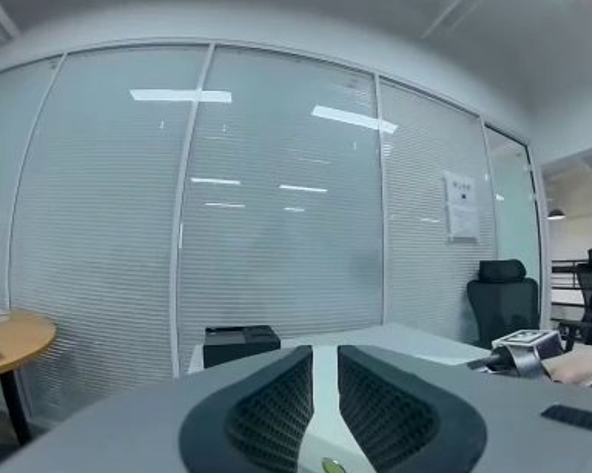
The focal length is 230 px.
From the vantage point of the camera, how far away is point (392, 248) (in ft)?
3.93

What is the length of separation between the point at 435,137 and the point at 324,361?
151.0cm

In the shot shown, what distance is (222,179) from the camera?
107.0cm

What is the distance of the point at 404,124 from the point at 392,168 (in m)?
0.35

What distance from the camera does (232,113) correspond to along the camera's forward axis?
1.10 metres

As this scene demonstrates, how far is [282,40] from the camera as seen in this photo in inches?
46.81

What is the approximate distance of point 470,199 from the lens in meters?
1.35

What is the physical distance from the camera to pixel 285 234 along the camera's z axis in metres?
1.10

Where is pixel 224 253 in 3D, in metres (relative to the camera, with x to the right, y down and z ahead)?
(-0.327, 0.077, 1.047)

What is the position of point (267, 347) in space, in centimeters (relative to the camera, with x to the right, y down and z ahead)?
(-9.5, 35.2, 69.9)

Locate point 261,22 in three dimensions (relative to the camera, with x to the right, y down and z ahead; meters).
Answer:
(-0.253, -1.363, 1.174)

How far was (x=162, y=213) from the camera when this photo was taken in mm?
1010

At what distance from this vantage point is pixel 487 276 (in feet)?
3.97

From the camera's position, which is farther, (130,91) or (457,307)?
(457,307)

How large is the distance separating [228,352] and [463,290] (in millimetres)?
1436

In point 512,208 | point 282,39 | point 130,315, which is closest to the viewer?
point 130,315

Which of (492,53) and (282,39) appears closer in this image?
(282,39)

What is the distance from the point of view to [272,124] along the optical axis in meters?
1.13

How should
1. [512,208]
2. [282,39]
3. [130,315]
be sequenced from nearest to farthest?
[130,315] < [282,39] < [512,208]

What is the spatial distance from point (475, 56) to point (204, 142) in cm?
260.4

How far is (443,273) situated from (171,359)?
1.55 m

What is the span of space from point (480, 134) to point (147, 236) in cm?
234.2

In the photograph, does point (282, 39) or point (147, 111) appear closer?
point (147, 111)
